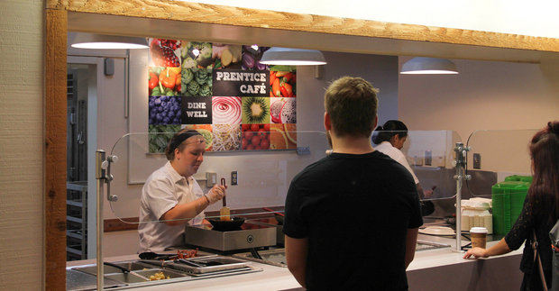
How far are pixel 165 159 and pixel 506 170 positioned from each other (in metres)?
2.08

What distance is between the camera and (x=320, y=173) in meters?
1.62

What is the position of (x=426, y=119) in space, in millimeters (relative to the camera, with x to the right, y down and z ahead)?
(1244, -222, 5496)

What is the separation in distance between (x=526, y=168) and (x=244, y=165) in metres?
1.82

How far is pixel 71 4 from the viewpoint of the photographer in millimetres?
1966

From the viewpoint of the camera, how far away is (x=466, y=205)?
12.2ft

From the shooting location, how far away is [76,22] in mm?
2221

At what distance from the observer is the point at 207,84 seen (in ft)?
18.7

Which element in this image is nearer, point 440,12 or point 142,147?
point 142,147

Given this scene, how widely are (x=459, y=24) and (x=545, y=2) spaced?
0.72 metres

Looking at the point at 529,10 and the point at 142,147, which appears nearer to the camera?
the point at 142,147

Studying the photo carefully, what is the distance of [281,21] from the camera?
2.40m

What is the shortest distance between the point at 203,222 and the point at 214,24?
960 millimetres

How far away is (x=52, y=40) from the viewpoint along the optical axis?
6.33ft

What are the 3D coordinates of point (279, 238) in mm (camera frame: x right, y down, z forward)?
(-2, 479, 3338)

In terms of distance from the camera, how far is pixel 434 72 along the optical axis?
175 inches

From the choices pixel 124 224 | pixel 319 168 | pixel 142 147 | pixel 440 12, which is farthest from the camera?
pixel 124 224

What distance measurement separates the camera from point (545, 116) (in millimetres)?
4324

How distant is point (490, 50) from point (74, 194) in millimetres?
4170

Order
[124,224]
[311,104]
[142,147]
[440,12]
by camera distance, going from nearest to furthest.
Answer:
[142,147] → [440,12] → [124,224] → [311,104]

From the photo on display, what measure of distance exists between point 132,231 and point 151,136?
2.98 m

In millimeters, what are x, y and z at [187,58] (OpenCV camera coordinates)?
(-787, -752, 5570)
